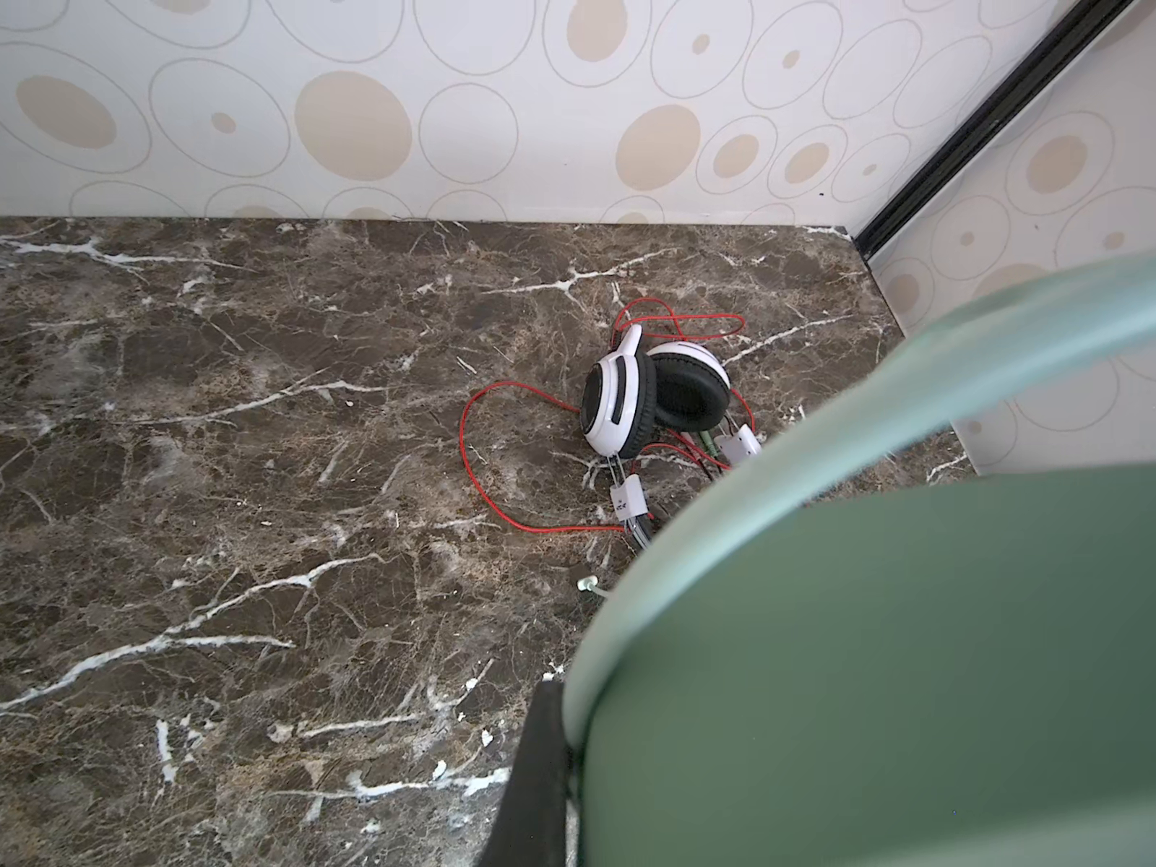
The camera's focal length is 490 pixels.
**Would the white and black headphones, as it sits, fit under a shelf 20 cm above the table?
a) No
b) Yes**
b

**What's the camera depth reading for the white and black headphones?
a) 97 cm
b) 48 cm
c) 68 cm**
b

